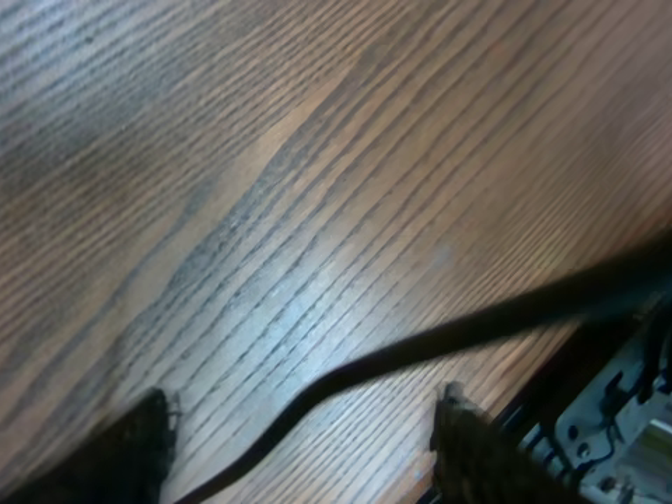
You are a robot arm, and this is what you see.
**Question:** Can you tell me which is farther away, pixel <581, 478> or pixel <196, 359>?
1) pixel <196, 359>
2) pixel <581, 478>
**Answer:** 2) pixel <581, 478>

**Question:** What's the range from the camera to pixel <105, 66>?
1) 5.2 cm
2) 13.6 cm
3) 8.4 cm
**Answer:** 2) 13.6 cm

**Question:** Guess how far pixel <643, 324> is from the lens.
1) 25.1 cm
2) 53.4 cm
3) 11.7 cm
**Answer:** 1) 25.1 cm

**Question:** Between pixel <46, 325> and pixel <265, 307>, which is nearer the lens?
1) pixel <46, 325>
2) pixel <265, 307>
**Answer:** 1) pixel <46, 325>

**Question:** Quick one: depth of pixel <167, 273>?
1) 7.1 cm
2) 10.7 cm
3) 16.0 cm
4) 4.7 cm
**Answer:** 3) 16.0 cm

